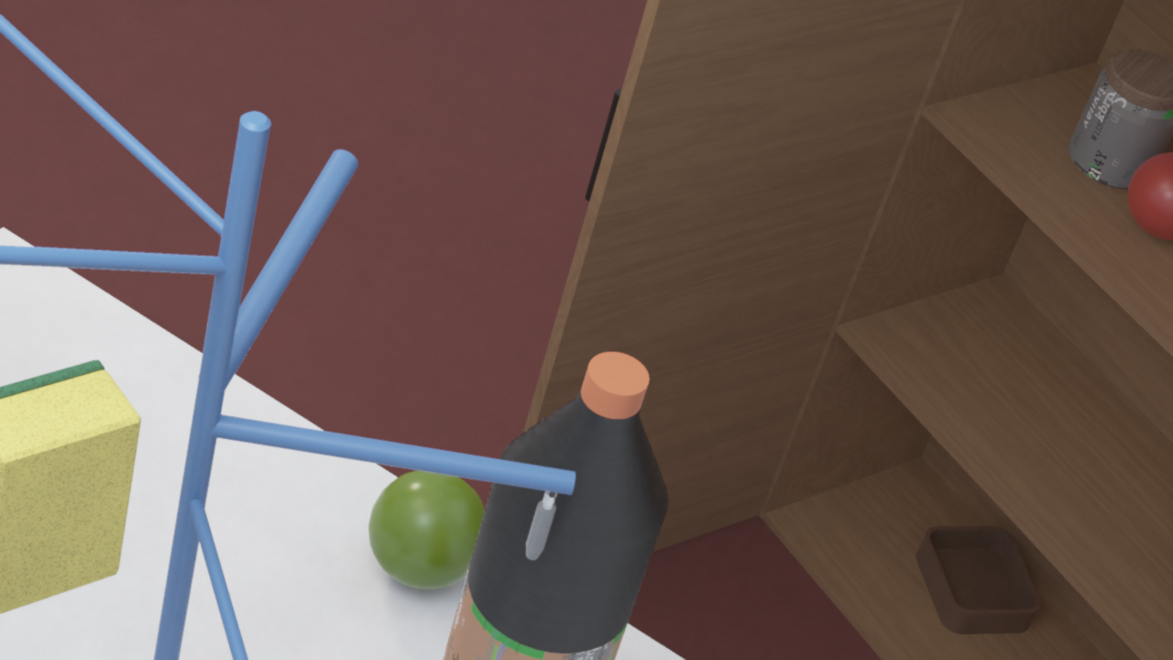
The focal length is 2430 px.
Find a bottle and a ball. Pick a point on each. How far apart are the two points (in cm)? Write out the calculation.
Bottle: at (582, 536), depth ~ 118.1 cm
Ball: at (425, 529), depth ~ 140.7 cm
Gap across the image ~ 9.2 cm
Depth gap = 140.7 - 118.1 = 22.6 cm
Straight-line distance = sqrt(gap across the image**2 + depth gap**2) = sqrt(9.2**2 + 22.6**2) = 24.4 cm
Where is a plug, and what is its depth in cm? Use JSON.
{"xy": [541, 526], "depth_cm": 115.4}
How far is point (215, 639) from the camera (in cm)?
139.1
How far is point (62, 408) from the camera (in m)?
1.014
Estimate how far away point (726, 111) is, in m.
2.106
